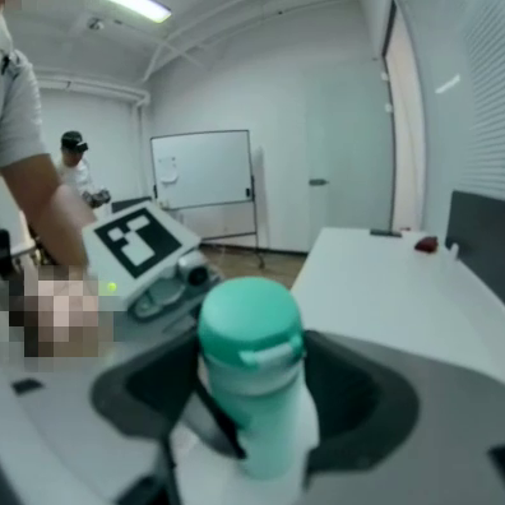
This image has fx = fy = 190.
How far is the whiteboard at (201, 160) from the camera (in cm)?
247.0
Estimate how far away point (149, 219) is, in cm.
15.0
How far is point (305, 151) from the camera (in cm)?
222.8
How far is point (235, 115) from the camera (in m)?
2.499
